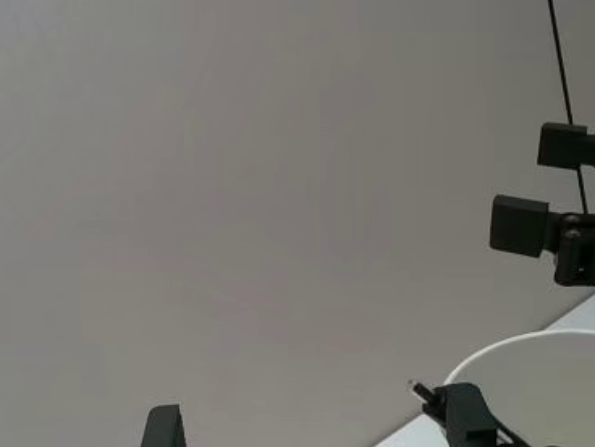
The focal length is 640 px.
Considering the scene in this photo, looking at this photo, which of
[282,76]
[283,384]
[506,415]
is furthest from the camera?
[283,384]

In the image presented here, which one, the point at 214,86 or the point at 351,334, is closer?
the point at 214,86

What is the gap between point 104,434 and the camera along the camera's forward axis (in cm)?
32.9

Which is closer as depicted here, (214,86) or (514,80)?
(214,86)

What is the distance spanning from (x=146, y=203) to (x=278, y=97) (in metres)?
0.091

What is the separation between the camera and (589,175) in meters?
0.481

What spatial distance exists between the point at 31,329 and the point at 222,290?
0.098 meters

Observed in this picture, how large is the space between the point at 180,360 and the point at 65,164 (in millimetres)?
120

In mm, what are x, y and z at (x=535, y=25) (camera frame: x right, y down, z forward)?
(162, -134, 428)

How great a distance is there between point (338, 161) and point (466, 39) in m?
0.120

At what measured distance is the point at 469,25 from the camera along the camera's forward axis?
40.0 cm

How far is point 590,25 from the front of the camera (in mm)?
454

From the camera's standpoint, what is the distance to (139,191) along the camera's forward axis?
31.6cm

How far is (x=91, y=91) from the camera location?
29.7 cm

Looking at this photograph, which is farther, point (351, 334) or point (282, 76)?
point (351, 334)

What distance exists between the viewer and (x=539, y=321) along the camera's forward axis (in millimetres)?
481

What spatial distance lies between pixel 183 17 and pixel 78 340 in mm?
168

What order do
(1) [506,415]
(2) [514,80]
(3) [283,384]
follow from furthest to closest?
(2) [514,80] → (3) [283,384] → (1) [506,415]

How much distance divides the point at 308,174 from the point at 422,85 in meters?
0.096

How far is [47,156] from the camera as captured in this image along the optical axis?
29.2 cm

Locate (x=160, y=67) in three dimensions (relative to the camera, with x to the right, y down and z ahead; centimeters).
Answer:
(-6.7, -7.7, 31.1)

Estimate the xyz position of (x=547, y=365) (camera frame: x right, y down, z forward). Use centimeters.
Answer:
(10.8, 6.1, 27.9)

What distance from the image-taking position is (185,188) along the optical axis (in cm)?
32.8
